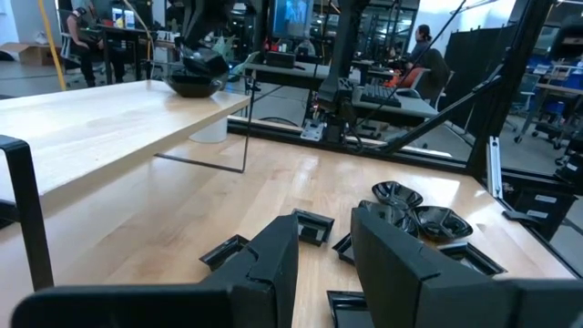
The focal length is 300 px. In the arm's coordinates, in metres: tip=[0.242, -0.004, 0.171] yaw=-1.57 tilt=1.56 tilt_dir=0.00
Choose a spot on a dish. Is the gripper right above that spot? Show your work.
Dish: pixel (194, 86)
Spot straight below the gripper: below the image
Error right in the image ≈ -0.149 m
Error up in the image ≈ 0.324 m
Image right, in the arm's axes = (cos(yaw), sin(yaw)) = (cos(-1.57), sin(-1.57)) = (0.001, -1.000)
Image up, in the arm's axes = (-sin(yaw), cos(yaw)) = (1.000, 0.001)
Move = error right × image right + error up × image up = -0.149 × (0.001, -1.000) + 0.324 × (1.000, 0.001) = (0.324, 0.149) m
Target = tip + move = (0.242, -0.004) + (0.324, 0.149) = (0.566, 0.145) m
Distance to move = √(0.324² + 0.149²) = 0.357 m
Lined up (within 0.02 m)? 0.357 ≥ 0.02, so no
